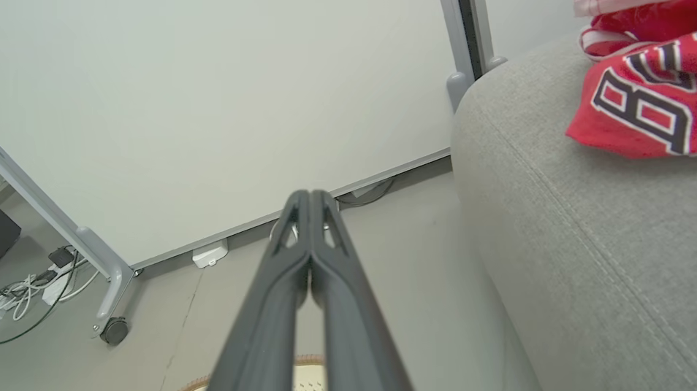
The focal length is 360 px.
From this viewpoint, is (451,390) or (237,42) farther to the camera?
(237,42)

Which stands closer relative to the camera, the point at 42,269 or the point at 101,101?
the point at 101,101

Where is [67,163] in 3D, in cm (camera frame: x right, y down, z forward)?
(-63.5, -7.2, 73.6)

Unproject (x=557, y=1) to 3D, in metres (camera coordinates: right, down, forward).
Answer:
(0.379, -0.353, 0.665)

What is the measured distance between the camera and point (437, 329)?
60.1 cm

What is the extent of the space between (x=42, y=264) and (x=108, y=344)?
2.951 ft

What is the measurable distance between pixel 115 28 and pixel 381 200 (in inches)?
26.25

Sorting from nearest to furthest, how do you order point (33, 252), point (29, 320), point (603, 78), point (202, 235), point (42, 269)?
1. point (603, 78)
2. point (202, 235)
3. point (29, 320)
4. point (42, 269)
5. point (33, 252)

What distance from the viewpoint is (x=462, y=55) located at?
705 millimetres

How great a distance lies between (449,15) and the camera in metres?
0.659

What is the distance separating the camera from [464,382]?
1.731 feet

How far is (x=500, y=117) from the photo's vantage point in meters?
0.384

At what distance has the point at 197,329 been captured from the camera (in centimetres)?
77.9

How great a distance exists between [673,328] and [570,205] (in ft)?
0.324

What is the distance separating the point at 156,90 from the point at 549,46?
2.178 ft

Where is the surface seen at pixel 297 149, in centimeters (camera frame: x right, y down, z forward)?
(-11.5, -10.3, 78.1)

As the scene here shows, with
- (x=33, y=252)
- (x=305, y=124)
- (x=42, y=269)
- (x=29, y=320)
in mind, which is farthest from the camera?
(x=33, y=252)

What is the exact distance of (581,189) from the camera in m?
0.267

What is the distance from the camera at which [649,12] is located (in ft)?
0.811

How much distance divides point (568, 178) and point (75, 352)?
44.83 inches

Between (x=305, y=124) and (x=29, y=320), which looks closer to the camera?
(x=305, y=124)

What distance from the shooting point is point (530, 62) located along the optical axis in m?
0.420

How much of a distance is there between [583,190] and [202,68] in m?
0.642
